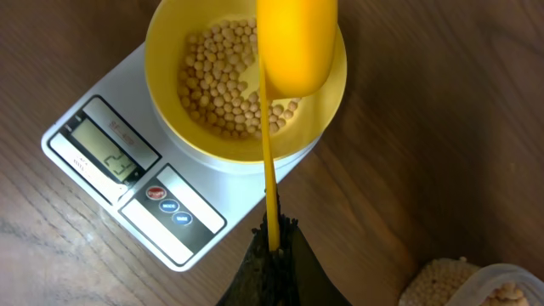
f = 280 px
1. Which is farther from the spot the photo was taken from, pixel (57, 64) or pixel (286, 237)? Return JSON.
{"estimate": "pixel (57, 64)"}
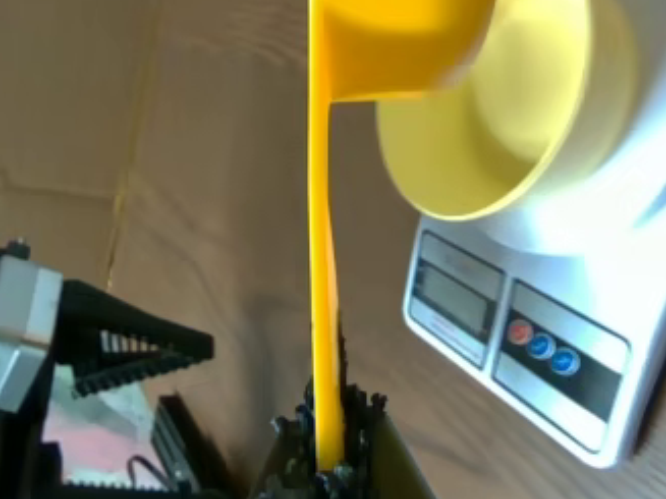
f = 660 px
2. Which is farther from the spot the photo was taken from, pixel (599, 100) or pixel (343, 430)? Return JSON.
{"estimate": "pixel (599, 100)"}
